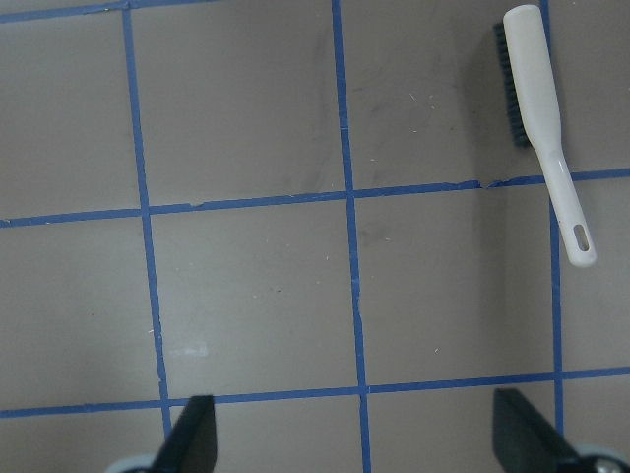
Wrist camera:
Question: Estimate how far from the lens the surface at (518, 245) is.
Answer: approx. 54 cm

Question: Depth of the surface at (560, 130) from the viewer?
Answer: approx. 48 cm

Question: Need depth of the surface at (491, 281) from the camera.
Answer: approx. 54 cm

Question: Distance of the surface at (220, 113) from camera < 30 cm? Write 1 for yes and 0 for no.
Answer: 0

Question: Checking: how far is the surface at (431, 168) from my camera right now?
Answer: approx. 53 cm

Question: How do the surface at (518, 455) and the surface at (239, 181) compare, which is closer to the camera?
Answer: the surface at (518, 455)

